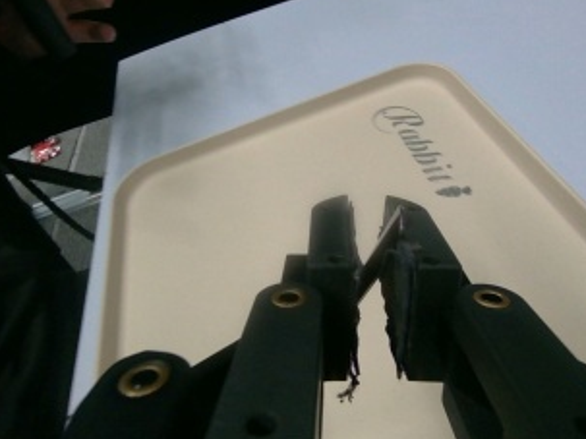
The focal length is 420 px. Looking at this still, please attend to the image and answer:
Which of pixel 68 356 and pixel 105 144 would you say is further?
pixel 105 144

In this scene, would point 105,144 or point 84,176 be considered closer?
point 84,176

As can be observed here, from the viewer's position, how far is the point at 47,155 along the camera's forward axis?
171.2 centimetres

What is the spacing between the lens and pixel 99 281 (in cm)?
28.5

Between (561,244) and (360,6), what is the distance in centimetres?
32.7

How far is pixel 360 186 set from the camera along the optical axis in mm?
267

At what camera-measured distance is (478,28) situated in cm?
34.4

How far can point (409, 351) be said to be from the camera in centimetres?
7.7

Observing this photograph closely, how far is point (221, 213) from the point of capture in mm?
287

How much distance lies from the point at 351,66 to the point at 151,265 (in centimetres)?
23.0

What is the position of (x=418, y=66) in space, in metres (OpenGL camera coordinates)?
(0.097, 0.117, -0.313)

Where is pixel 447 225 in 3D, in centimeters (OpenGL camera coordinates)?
(8.7, -0.3, -23.0)

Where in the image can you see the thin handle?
(380, 254)

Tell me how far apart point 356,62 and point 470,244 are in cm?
20.9

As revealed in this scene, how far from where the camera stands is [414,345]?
76 mm

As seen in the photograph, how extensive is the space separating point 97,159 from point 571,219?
167.1 centimetres

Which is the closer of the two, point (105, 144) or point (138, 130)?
point (138, 130)

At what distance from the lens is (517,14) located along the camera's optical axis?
0.34m
